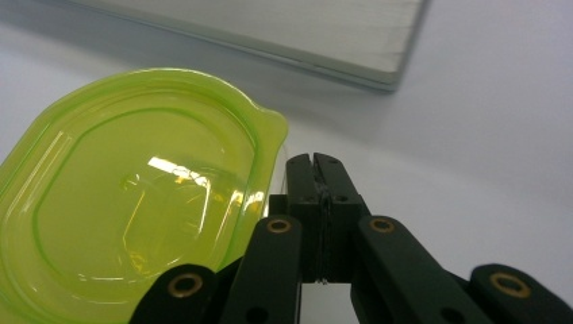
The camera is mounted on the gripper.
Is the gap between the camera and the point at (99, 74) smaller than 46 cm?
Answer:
Yes
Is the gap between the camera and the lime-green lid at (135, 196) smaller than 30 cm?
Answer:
Yes
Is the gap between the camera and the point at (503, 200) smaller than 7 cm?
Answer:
No
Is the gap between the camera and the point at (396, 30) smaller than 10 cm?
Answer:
No
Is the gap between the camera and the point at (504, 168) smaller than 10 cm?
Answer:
No
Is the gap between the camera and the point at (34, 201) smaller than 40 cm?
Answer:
Yes
